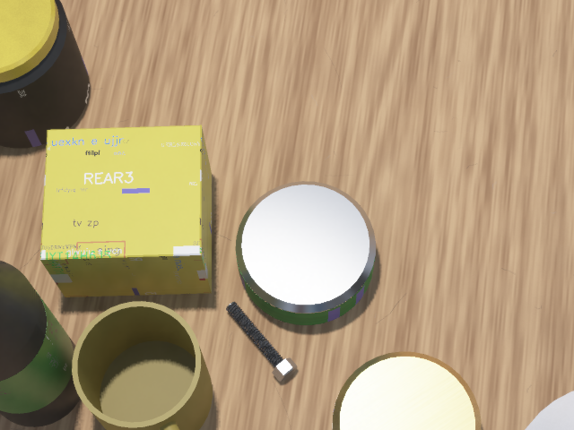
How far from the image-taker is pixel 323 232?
28.31 inches

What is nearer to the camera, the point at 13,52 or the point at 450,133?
the point at 13,52

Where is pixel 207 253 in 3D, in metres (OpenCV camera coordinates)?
(-0.048, 0.024, 0.721)

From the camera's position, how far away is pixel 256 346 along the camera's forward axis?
2.397 ft

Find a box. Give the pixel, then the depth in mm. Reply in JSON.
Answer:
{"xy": [127, 211], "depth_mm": 685}

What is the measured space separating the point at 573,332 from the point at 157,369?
25.5cm

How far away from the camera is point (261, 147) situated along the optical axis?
0.779 meters

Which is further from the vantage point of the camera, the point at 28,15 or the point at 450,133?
the point at 450,133

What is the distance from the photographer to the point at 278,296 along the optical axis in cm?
70.5

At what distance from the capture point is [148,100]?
31.22 inches

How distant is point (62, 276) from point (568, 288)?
0.310 metres

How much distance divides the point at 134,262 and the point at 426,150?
0.695 ft

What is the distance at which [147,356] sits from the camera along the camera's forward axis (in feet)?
2.380

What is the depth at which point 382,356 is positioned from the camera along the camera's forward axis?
694 mm

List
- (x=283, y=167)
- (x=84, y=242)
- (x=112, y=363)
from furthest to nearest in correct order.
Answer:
(x=283, y=167) → (x=112, y=363) → (x=84, y=242)

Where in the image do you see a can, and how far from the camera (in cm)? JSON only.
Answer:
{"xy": [306, 253], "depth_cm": 71.5}

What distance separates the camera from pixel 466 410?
0.678 meters

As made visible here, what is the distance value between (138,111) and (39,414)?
0.706 ft

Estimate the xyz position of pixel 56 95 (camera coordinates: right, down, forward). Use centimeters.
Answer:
(-14.3, -7.4, 73.8)
